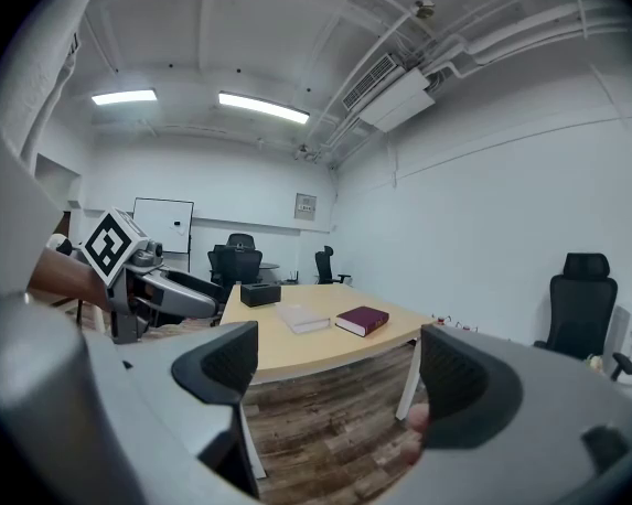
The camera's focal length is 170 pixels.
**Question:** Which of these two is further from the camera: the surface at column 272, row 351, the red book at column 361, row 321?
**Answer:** The red book at column 361, row 321

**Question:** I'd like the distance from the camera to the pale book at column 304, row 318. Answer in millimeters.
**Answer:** About 674mm

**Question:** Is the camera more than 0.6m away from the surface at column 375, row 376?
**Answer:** Yep

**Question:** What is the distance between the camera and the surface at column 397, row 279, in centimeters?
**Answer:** About 193.1cm

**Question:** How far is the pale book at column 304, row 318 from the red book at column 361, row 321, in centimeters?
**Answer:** About 23.3cm

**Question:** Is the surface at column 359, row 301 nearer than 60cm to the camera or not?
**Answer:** Nope

